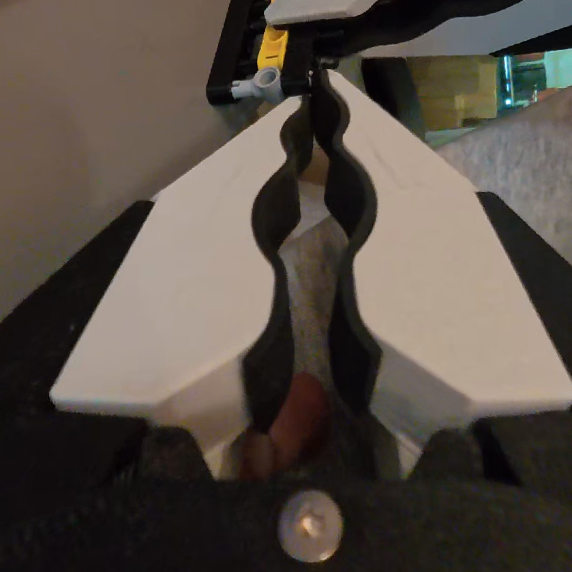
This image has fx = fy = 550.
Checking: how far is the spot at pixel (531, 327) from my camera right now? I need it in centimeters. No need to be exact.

8 cm

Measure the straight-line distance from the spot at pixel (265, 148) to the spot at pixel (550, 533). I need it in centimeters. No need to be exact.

8 cm

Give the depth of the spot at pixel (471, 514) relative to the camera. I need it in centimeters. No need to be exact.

6 cm

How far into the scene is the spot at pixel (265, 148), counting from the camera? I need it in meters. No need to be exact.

0.11 m

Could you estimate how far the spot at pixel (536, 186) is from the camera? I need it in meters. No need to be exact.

0.24 m

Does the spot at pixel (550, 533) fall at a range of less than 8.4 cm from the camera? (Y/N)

Y

